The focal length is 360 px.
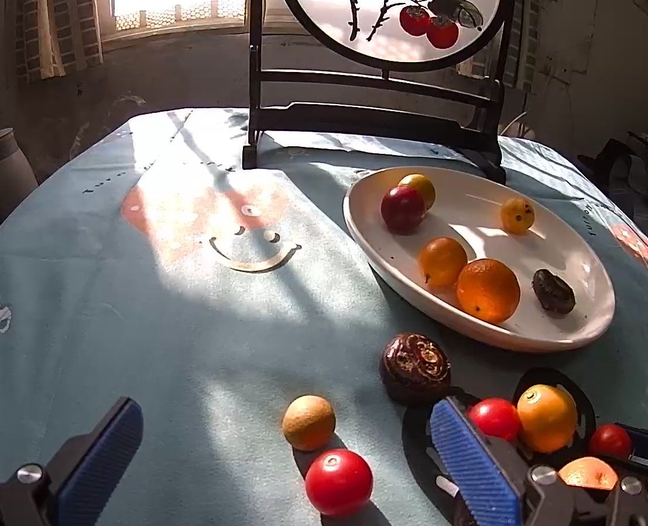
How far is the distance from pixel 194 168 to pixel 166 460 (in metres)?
0.324

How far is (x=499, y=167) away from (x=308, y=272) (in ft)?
1.198

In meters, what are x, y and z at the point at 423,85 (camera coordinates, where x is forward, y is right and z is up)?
(0.444, 0.142, 0.247)

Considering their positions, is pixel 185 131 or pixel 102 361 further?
pixel 185 131

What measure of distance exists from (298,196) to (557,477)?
0.322 metres

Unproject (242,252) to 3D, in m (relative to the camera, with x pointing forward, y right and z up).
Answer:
(0.274, -0.063, 0.009)

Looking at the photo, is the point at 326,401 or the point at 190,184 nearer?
the point at 326,401

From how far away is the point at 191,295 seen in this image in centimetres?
22.8

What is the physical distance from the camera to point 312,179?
14.84 inches

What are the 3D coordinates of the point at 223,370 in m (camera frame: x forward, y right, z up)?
(0.188, -0.055, -0.059)

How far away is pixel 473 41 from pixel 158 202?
43.8cm

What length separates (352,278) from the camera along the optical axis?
0.867 ft

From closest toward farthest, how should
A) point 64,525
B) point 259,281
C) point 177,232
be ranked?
1. point 64,525
2. point 259,281
3. point 177,232

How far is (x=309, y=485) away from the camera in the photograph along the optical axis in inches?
5.02

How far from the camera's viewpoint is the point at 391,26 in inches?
15.56

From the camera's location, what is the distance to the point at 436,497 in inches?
5.68

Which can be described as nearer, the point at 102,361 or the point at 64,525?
the point at 64,525

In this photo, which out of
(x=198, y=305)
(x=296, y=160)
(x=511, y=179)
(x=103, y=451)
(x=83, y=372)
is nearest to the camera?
(x=103, y=451)

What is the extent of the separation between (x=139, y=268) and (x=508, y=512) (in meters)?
0.259

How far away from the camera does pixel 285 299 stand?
241mm

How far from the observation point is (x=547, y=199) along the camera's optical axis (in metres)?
0.445

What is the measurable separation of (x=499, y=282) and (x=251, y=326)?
0.520 ft

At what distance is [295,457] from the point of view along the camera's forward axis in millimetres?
155
